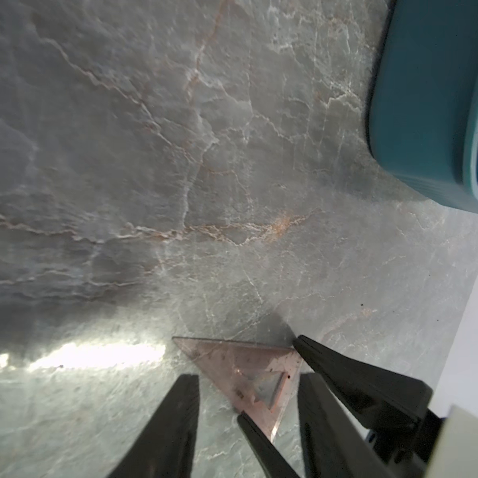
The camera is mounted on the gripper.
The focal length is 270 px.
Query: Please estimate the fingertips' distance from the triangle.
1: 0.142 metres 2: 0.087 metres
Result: 2: 0.087 metres
